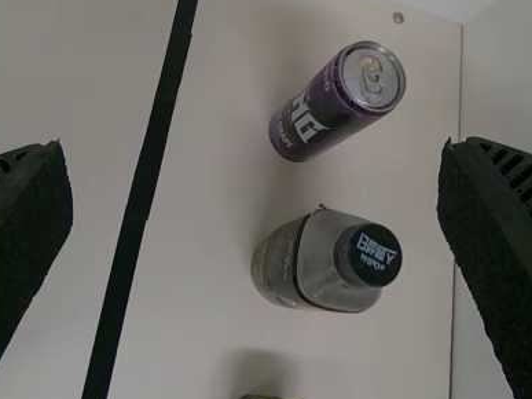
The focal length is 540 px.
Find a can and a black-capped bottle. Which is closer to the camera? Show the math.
Can: at (358, 87), depth ~ 38.0 cm
Black-capped bottle: at (330, 259), depth ~ 34.1 cm
Comparison: 34.1 < 38.0
Closer to the camera: black-capped bottle
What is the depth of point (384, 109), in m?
0.382
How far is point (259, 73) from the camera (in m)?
0.524
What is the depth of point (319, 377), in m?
0.457
